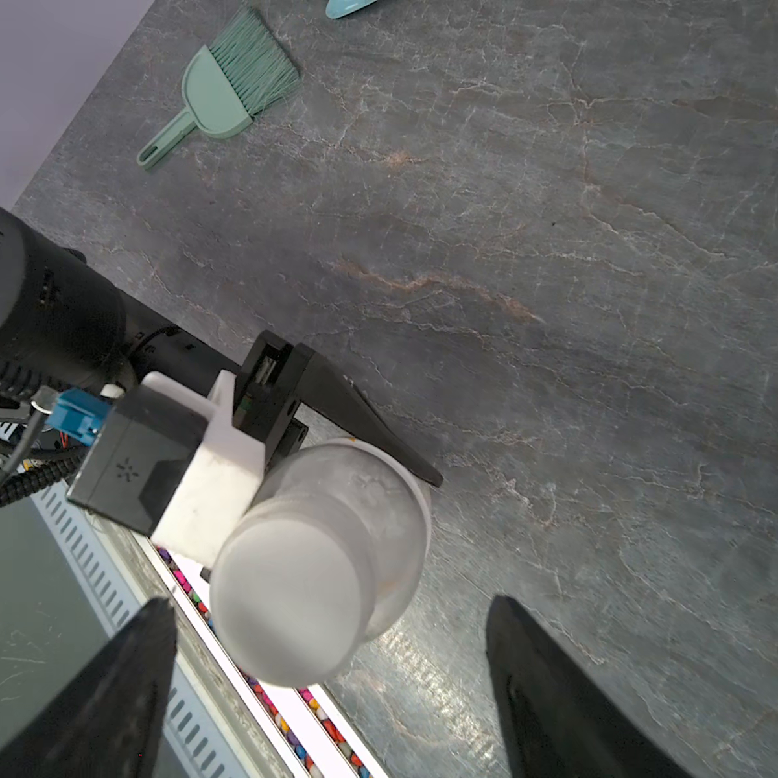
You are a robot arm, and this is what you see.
Prompt: Tell me the end-effector-frame translation to the white cap near x=295, y=571. Answer in millimeters.
Response: 8 mm left, 1 mm up, 13 mm forward

